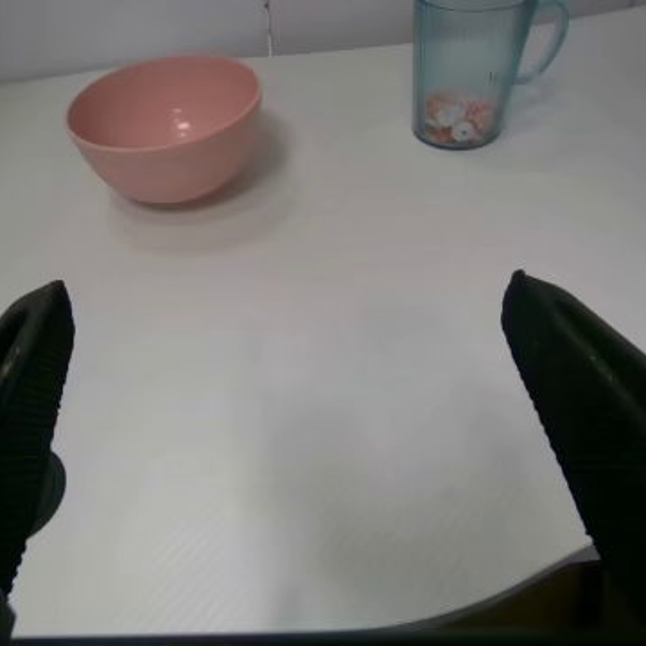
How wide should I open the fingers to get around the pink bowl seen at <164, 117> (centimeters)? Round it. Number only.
14
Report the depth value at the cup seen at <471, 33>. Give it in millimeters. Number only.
391
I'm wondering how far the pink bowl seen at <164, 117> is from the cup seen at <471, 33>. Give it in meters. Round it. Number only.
0.25
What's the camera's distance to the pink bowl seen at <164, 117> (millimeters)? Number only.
499
